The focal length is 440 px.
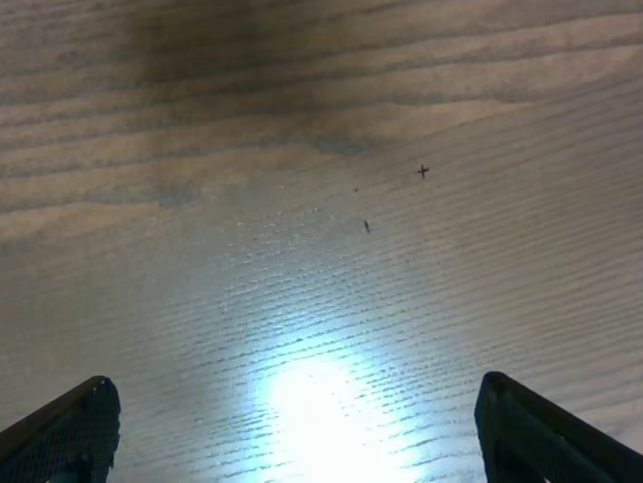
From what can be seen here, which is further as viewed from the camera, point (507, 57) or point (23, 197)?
point (507, 57)

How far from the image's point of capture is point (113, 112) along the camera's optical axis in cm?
19.4

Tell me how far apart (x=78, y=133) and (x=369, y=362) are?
0.587 feet

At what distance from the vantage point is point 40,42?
18.6 cm

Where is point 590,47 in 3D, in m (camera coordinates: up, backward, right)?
(0.094, -0.220, 0.130)

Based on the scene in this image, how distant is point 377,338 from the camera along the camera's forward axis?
22.3cm

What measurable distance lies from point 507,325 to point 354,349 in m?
0.08

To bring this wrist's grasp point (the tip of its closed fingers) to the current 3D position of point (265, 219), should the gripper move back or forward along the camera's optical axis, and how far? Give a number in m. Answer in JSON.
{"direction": "forward", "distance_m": 0.114}

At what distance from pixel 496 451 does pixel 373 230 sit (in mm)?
146

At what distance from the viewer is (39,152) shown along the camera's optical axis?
0.627 feet

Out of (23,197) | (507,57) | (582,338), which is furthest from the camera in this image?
(582,338)

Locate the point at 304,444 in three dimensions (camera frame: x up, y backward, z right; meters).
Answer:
(-0.105, -0.224, -0.009)

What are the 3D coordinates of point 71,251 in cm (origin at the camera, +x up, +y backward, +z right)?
(-0.5, -19.8, -11.9)

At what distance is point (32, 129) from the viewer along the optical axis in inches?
7.47

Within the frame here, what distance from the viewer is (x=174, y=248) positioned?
20.4 centimetres

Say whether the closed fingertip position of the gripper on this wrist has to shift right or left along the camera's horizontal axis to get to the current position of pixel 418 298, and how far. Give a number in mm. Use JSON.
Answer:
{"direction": "right", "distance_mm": 56}

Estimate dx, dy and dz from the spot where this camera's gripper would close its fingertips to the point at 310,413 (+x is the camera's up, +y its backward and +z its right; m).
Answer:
(-0.054, -0.128, 0.002)

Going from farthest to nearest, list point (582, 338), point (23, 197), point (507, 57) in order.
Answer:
point (582, 338) → point (507, 57) → point (23, 197)

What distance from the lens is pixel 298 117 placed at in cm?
20.5

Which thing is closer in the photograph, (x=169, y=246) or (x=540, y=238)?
(x=169, y=246)

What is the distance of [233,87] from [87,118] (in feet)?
0.23

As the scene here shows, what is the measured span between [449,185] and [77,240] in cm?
18.2

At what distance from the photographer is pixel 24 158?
191 mm

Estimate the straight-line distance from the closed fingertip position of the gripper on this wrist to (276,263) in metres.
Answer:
0.12

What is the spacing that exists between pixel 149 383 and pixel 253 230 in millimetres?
92

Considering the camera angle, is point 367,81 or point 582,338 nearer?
point 367,81

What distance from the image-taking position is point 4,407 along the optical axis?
20.2cm
